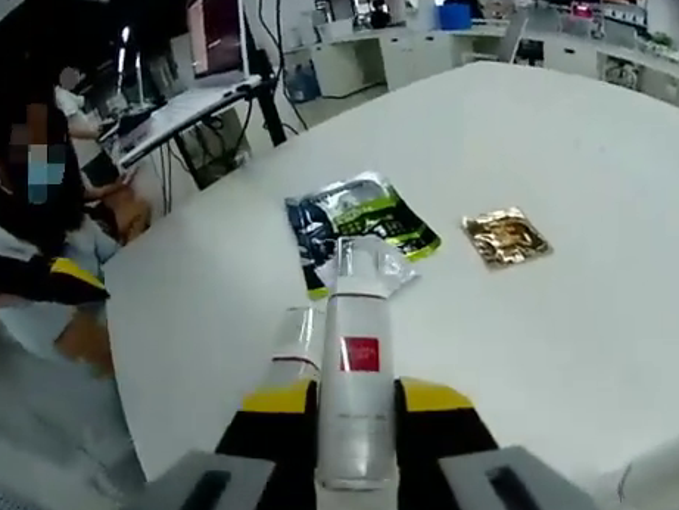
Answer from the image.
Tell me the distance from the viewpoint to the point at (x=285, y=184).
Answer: 41 centimetres.
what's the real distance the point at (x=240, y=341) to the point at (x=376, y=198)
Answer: 20 centimetres.
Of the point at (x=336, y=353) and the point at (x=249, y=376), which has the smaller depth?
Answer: The point at (x=336, y=353).
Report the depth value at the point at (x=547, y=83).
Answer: 56 centimetres.
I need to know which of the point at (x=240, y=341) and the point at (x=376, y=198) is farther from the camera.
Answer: The point at (x=376, y=198).
